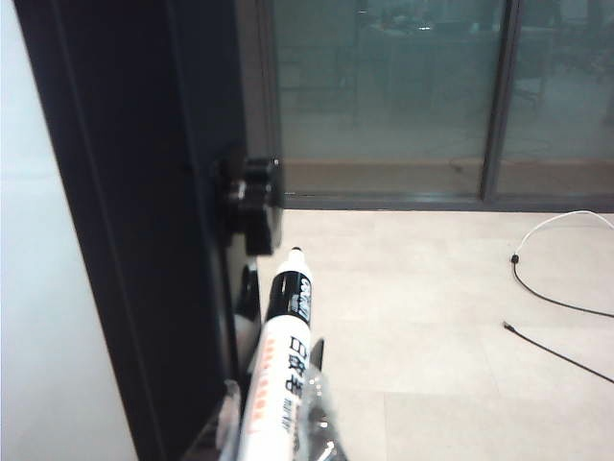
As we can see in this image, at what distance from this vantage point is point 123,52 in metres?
0.070

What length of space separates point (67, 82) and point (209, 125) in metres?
0.025

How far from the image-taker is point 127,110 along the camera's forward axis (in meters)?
0.074

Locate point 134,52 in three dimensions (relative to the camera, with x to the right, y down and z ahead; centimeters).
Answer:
(-2.8, -2.8, 7.0)

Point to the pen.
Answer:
[285,365]

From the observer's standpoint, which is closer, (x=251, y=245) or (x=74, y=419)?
(x=251, y=245)

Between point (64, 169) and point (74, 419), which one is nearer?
point (64, 169)

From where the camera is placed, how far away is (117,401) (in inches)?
4.91

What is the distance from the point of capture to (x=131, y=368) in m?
0.106

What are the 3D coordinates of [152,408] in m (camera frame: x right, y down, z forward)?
(-0.040, 0.044, 0.108)

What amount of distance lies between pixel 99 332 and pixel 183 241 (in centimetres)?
4.9

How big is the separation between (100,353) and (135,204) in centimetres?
5.7

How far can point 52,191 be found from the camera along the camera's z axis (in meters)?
0.098

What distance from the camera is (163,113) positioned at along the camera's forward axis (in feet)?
0.243

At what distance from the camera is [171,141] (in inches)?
2.99

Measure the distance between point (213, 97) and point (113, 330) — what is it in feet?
0.199

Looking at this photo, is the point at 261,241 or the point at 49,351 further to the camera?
the point at 49,351

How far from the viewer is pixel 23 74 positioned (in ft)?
0.284
